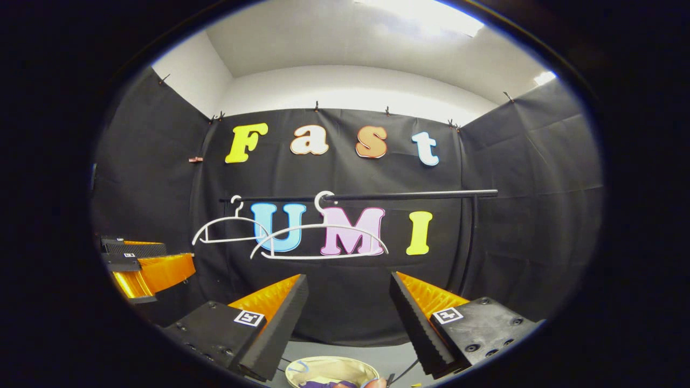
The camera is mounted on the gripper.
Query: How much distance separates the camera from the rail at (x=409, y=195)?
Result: ~35.4 cm.
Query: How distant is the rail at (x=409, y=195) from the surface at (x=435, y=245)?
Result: ~78.7 cm.
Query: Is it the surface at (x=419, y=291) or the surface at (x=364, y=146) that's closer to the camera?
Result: The surface at (x=419, y=291).
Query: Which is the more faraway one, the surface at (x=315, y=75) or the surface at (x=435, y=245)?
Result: The surface at (x=315, y=75).
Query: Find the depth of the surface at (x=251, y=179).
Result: ~87.3 cm.
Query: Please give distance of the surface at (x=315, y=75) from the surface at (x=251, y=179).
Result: ~167.2 cm.
